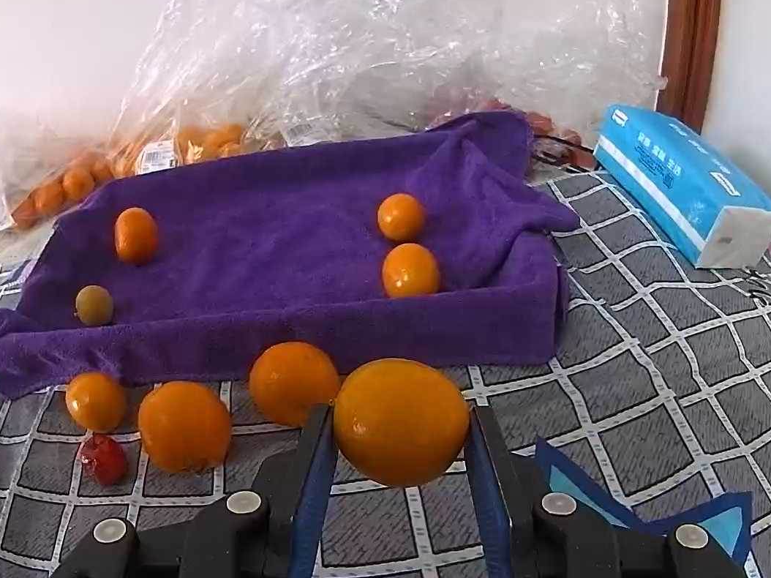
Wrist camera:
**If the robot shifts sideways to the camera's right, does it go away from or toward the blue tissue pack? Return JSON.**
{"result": "toward"}

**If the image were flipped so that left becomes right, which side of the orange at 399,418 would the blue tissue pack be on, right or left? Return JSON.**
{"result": "left"}

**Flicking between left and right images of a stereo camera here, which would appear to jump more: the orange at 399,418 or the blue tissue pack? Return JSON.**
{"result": "the orange"}

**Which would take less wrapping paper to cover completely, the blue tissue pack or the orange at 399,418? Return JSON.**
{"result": "the orange"}

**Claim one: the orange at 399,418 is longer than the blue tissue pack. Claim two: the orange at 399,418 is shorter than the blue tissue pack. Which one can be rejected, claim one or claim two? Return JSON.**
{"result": "claim one"}

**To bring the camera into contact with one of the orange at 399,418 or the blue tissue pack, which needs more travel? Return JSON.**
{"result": "the blue tissue pack"}

